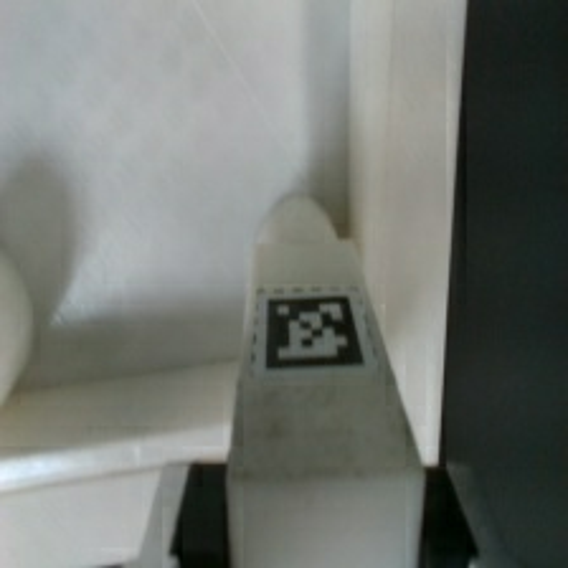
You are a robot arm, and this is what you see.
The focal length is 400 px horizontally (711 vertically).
distant one of pixel column 554, row 338, pixel column 224, row 49:
pixel column 554, row 338
pixel column 64, row 270 distance from lens:
14.8 centimetres
pixel column 39, row 211 depth (from camera):
14.3 centimetres
pixel column 46, row 176 distance to camera:
14.0 centimetres
pixel column 148, row 409 depth estimate:
14.4 centimetres
range to pixel column 320, row 105:
14.0 centimetres
